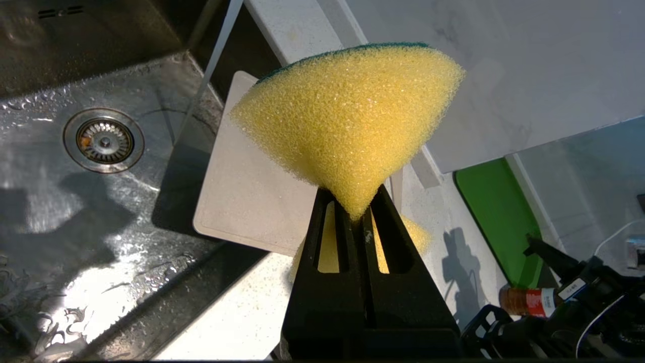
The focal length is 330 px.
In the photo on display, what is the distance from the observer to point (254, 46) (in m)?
0.591

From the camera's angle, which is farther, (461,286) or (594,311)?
(461,286)

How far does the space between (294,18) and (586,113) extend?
0.519 m

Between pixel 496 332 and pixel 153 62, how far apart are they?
0.822m

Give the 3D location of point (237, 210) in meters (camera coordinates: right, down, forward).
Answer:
(-0.116, 0.031, 0.437)

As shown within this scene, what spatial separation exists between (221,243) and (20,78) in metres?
0.394

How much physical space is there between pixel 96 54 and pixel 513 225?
1.025 m

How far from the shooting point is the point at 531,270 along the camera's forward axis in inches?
35.00

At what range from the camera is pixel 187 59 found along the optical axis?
2.200 ft

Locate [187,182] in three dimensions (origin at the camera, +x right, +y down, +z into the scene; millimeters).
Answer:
(-262, -9, 624)

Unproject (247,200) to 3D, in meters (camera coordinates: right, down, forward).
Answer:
(-0.107, 0.018, 0.450)

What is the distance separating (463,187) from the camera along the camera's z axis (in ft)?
2.682

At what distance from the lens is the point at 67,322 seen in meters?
0.469

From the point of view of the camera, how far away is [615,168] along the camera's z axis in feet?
2.811

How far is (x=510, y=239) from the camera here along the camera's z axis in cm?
88.3

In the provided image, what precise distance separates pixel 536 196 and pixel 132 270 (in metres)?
1.073

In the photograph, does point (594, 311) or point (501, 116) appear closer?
point (594, 311)

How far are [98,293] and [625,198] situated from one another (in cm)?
122.6

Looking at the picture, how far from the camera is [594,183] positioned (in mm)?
899

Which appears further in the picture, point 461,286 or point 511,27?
point 461,286

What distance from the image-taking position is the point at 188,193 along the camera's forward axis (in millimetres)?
620
